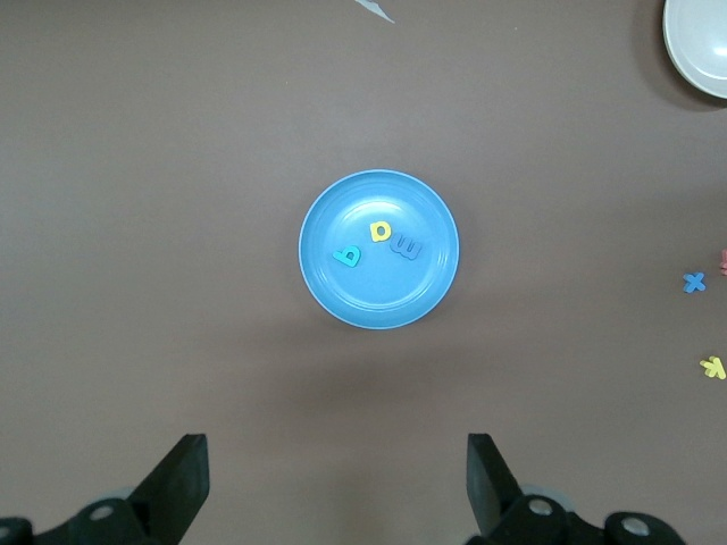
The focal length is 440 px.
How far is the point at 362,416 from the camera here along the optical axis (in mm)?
598

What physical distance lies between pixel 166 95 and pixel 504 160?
0.429 meters

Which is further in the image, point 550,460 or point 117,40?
point 550,460

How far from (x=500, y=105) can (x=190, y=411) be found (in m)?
0.570

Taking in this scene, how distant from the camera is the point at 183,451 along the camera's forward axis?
0.135m

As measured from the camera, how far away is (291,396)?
0.593 metres

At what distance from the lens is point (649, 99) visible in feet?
1.782

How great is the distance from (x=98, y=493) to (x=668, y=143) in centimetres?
89.4

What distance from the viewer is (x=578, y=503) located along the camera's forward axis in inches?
24.24

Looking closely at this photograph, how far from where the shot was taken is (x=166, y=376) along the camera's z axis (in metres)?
0.589

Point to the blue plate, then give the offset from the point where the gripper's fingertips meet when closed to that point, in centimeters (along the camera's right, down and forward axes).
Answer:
(381,304), offset (2.8, -2.7, 40.3)

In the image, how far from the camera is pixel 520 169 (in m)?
0.555

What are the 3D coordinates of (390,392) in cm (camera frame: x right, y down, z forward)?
(3.1, 15.5, 59.3)

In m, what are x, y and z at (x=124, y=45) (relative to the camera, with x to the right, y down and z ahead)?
(-0.296, -0.282, 0.532)

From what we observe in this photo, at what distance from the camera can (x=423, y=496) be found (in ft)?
2.013

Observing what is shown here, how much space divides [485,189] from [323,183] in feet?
0.675

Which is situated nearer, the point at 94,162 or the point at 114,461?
the point at 94,162
